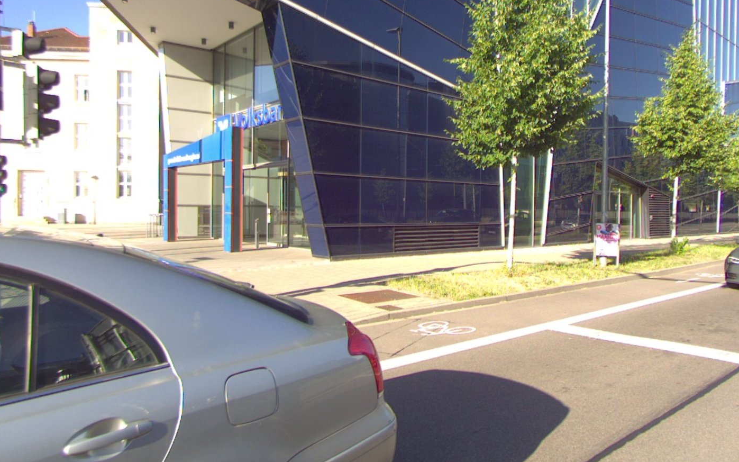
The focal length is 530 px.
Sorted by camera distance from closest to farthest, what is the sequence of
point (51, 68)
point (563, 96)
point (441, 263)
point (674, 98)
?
point (51, 68)
point (563, 96)
point (441, 263)
point (674, 98)

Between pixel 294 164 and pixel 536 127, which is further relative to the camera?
pixel 294 164

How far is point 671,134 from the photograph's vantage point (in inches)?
686

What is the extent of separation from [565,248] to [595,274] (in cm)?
662

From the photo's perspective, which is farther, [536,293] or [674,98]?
[674,98]

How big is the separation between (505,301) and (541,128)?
14.0ft

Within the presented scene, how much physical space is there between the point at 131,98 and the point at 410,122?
2934cm

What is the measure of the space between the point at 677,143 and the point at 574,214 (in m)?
5.23

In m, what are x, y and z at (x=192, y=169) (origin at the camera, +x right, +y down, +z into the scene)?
(-7.82, -2.64, 23.07)

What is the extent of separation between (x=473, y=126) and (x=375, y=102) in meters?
4.20

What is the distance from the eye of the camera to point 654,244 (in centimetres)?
2162

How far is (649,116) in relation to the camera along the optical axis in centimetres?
1814

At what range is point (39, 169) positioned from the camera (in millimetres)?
39073

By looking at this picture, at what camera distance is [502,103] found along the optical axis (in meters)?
10.3

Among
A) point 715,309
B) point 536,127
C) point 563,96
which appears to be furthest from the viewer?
point 563,96

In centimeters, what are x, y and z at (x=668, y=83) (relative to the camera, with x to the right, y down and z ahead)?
(1016, -482, 1779)

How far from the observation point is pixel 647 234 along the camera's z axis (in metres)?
27.6

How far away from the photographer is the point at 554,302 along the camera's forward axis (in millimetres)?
9314

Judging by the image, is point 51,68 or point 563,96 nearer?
point 51,68

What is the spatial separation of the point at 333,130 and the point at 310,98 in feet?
3.64

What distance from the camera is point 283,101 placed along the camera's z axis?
13.9 m

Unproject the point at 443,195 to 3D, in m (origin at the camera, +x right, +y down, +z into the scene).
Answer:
(2.36, -1.12, 16.86)

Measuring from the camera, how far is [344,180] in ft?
47.1
